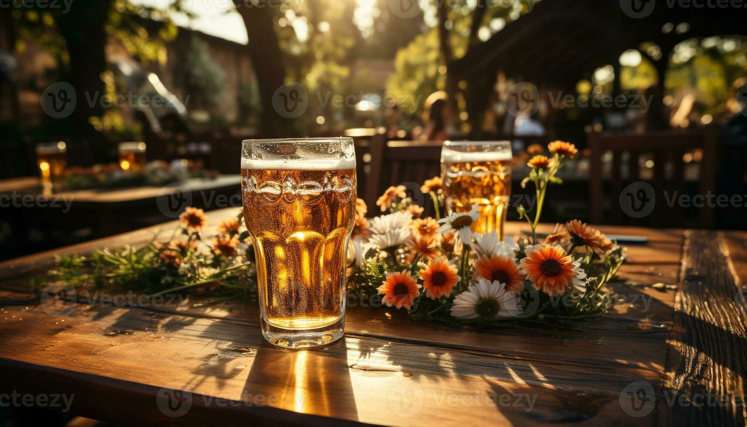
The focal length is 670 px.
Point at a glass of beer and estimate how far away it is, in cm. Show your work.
Location: (299, 233)
Edge pixels: (296, 139), (304, 347)
Size in the image = √((304 − 296)² + (347 − 139)²) = 208 px
Physical size ≈ 15.0 cm
Depth = focal length × physical size ÷ size in the image = 670 × 15.0 ÷ 208 = 48.3 cm
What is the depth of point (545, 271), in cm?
46.3
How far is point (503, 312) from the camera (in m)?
0.482
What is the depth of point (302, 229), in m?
0.484
